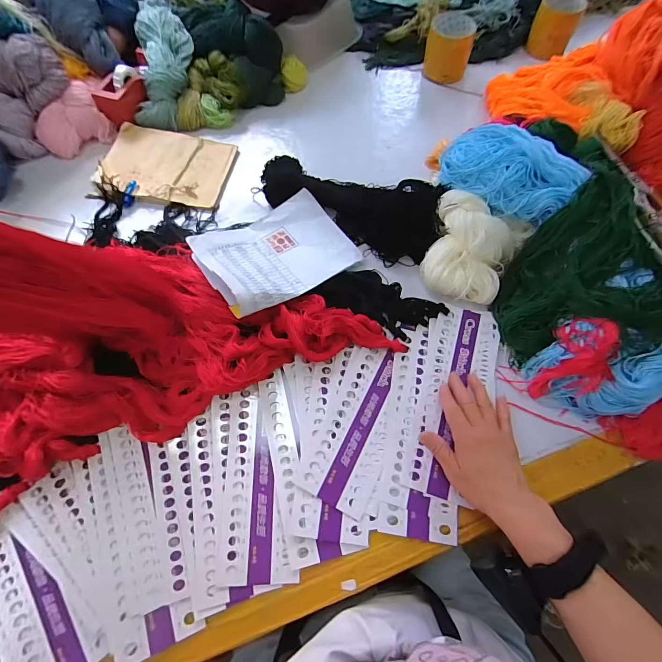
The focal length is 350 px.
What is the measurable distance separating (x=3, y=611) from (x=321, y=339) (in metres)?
0.434

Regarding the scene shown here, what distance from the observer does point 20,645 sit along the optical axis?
34.9 centimetres

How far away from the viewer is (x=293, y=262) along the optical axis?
50.7cm

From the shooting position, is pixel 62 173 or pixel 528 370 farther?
pixel 62 173

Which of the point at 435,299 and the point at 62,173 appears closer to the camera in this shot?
the point at 435,299

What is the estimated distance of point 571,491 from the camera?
0.402 meters

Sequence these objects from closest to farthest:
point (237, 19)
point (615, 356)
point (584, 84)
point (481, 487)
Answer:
1. point (481, 487)
2. point (615, 356)
3. point (584, 84)
4. point (237, 19)

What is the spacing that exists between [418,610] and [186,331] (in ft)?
1.385

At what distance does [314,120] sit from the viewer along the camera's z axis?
0.670 meters

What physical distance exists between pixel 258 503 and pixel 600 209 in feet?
1.723

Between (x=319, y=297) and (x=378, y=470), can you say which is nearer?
(x=378, y=470)

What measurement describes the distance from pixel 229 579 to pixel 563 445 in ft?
1.321

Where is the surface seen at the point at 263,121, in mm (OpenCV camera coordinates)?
(-127, -396, 665)

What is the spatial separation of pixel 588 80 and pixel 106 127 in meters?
0.794

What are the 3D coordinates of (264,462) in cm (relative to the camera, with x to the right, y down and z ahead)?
(-7.8, 15.4, 41.4)

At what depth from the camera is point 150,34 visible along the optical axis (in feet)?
2.109

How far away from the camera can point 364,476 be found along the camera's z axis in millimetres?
405

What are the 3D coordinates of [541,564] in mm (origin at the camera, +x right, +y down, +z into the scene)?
(191, 212, 319)

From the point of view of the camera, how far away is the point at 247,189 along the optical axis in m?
0.596

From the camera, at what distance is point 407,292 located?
49.7 cm

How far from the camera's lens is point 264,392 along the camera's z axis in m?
0.448

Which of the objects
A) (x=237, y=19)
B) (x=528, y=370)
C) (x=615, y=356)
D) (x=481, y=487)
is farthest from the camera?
(x=237, y=19)

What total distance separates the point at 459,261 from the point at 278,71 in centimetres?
51.0
